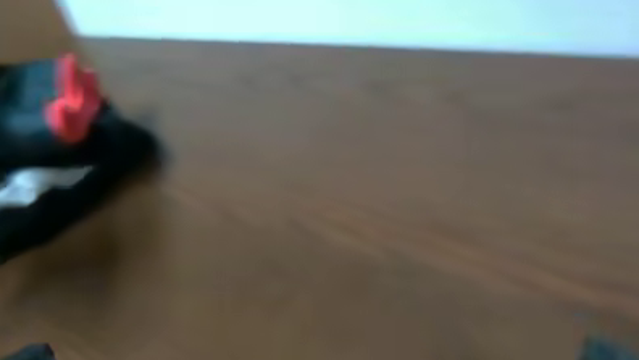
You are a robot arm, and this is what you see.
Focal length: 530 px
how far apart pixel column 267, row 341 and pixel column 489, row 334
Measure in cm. 14.5 centimetres
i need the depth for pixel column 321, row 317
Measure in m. 0.360 metres
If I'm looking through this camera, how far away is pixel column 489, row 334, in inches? 12.7 inches
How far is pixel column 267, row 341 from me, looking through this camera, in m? 0.354 metres
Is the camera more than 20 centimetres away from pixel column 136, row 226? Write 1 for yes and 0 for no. 1
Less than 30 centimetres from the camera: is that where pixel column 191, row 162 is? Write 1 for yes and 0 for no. 0
